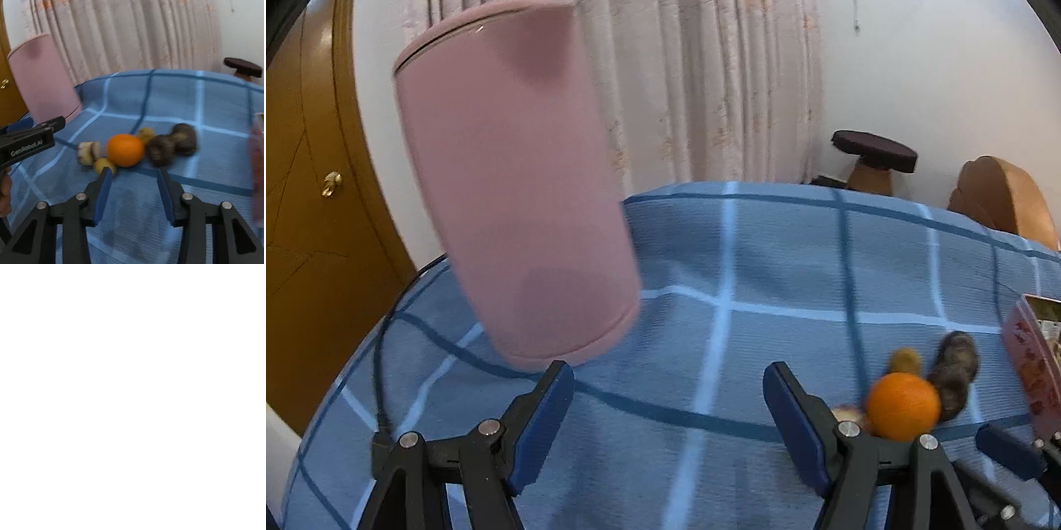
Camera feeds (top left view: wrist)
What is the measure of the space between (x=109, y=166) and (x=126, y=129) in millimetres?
96

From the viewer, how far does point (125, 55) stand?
1001 mm

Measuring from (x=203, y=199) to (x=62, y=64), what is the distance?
37.1cm

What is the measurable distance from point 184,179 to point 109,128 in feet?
0.53

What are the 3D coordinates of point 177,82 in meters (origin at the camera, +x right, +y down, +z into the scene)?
(0.089, -0.098, 0.245)

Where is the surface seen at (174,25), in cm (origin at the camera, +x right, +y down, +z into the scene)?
(42.4, -108.5, 102.5)

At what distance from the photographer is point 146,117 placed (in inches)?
9.80

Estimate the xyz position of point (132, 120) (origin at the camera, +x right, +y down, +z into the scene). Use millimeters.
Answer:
(0, -21, 254)

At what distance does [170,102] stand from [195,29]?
179.3 cm

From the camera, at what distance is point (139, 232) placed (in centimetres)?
10.5

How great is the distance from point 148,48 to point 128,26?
0.29 metres

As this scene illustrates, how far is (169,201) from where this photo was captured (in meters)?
0.08

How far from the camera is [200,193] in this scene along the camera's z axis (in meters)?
0.12

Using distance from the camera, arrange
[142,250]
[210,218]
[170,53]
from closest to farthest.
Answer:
1. [210,218]
2. [142,250]
3. [170,53]

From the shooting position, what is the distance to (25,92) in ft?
0.76

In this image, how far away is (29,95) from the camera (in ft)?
0.77

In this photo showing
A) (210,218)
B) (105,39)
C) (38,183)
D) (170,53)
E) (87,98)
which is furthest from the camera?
(170,53)

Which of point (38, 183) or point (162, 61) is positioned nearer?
point (38, 183)

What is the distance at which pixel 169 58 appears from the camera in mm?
1151

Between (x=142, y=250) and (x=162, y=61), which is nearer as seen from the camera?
(x=142, y=250)

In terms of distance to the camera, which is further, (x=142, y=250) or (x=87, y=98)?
(x=87, y=98)

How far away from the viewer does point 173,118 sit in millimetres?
227

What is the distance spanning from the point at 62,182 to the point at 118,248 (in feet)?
0.39
